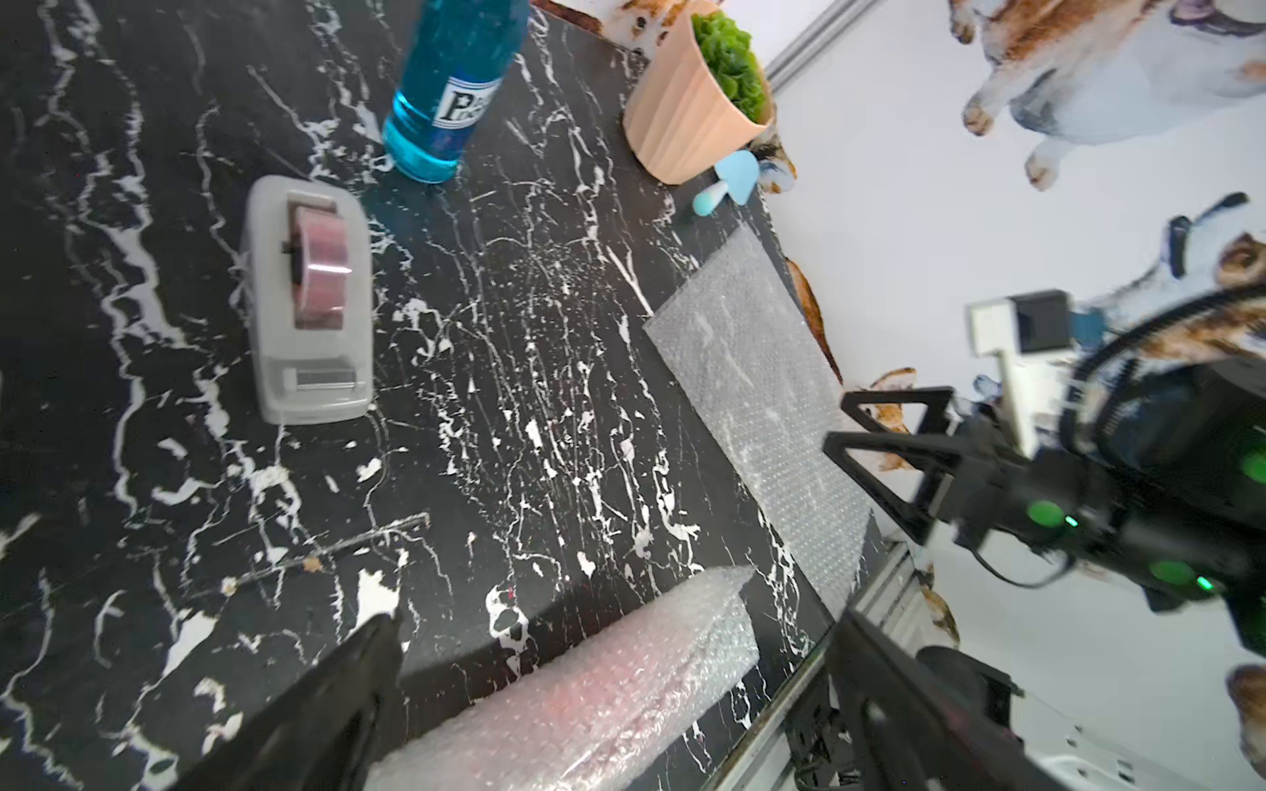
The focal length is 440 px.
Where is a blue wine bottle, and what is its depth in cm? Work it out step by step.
Position in the image: (472, 34)
Edge pixels: (404, 68), (492, 96)
Apparent size = √((492 − 404)² + (96 − 68)²) = 92 px
Physical size ≈ 5.4 cm
Depth = focal length × physical size / apparent size = 440 × 5.4 / 92 = 25.8 cm
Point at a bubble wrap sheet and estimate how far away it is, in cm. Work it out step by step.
Position in the image: (732, 336)
Edge pixels: (694, 273), (863, 542)
Apparent size = √((863 − 694)² + (542 − 273)²) = 318 px
Physical size ≈ 41.0 cm
Depth = focal length × physical size / apparent size = 440 × 41.0 / 318 = 56.7 cm
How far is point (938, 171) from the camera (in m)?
0.611
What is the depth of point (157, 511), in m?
0.204
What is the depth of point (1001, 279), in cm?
57.9
